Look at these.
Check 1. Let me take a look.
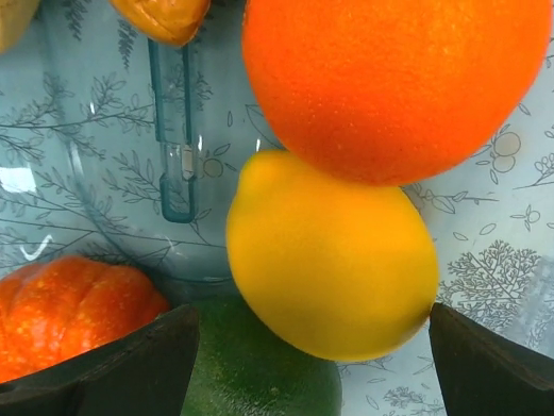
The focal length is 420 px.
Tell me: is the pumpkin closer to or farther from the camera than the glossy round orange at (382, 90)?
farther
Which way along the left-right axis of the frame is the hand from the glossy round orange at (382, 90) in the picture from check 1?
left
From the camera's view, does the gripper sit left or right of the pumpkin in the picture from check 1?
right
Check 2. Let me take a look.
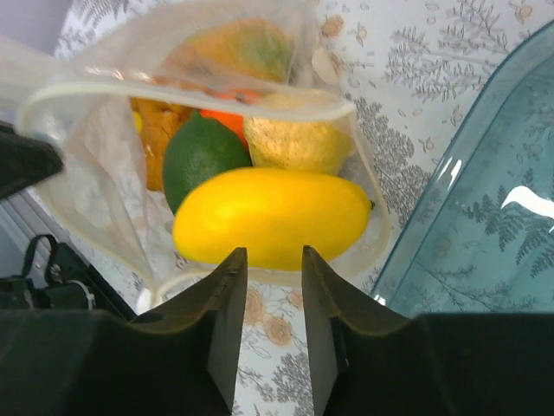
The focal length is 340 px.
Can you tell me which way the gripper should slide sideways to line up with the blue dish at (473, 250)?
right
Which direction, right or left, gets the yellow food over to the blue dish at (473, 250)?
right
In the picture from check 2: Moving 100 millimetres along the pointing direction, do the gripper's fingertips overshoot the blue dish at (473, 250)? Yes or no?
yes
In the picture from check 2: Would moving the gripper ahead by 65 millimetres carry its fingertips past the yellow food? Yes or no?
yes
